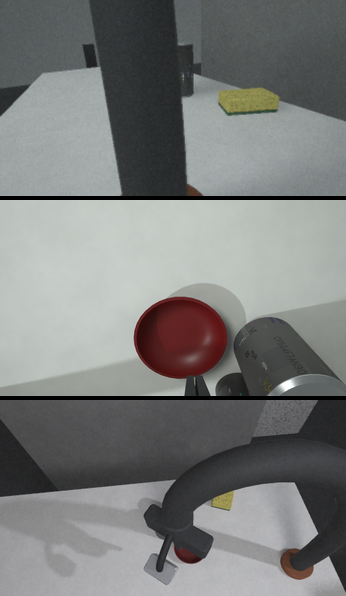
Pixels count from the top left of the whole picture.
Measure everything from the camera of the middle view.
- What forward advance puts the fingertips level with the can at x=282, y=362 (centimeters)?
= 8.4
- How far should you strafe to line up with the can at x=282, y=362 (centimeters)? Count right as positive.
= +8.2
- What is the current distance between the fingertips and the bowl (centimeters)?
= 18.1
